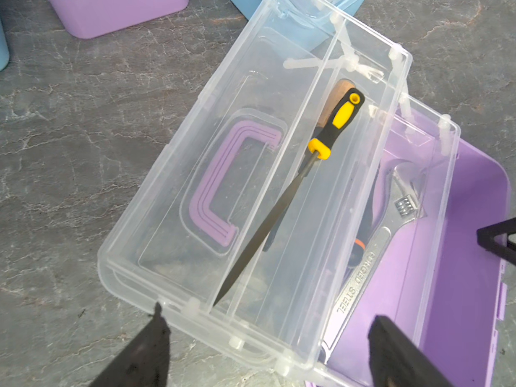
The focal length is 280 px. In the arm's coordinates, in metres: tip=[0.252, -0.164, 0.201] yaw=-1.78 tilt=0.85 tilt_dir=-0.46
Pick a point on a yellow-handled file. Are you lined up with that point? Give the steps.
Yellow-handled file: pixel (335, 121)
Where the gripper would land, going straight down: (209, 301)
Gap right in the picture: about 0.083 m
Gap up in the picture: about 0.129 m
Picture right, in the arm's axes = (cos(yaw), sin(yaw)) = (cos(-1.78), sin(-1.78)) = (-0.208, -0.978)
Picture up, in the arm's axes = (-sin(yaw), cos(yaw)) = (0.978, -0.208)
Move = gap right * picture right + gap up * picture up = 0.083 * (-0.208, -0.978) + 0.129 * (0.978, -0.208) = (0.109, -0.108) m
Goal = tip + move = (0.252, -0.164) + (0.109, -0.108) = (0.361, -0.272) m
Distance to move = sqrt(0.109^2 + (-0.108)^2) = 0.153 m
Lined up (within 0.02 m)? 0.153 >= 0.02, so no
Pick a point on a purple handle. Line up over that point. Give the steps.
Purple handle: pixel (215, 182)
Where the gripper would land, going straight down: (209, 301)
Gap right in the picture: about -0.001 m
Gap up in the picture: about 0.106 m
Picture right, in the arm's axes = (cos(yaw), sin(yaw)) = (cos(-1.78), sin(-1.78)) = (-0.208, -0.978)
Picture up, in the arm's axes = (-sin(yaw), cos(yaw)) = (0.978, -0.208)
Move = gap right * picture right + gap up * picture up = -0.001 * (-0.208, -0.978) + 0.106 * (0.978, -0.208) = (0.104, -0.021) m
Goal = tip + move = (0.252, -0.164) + (0.104, -0.021) = (0.356, -0.185) m
Distance to move = sqrt(0.104^2 + (-0.021)^2) = 0.106 m
Lined up already (within 0.02 m)? 0.106 >= 0.02, so no
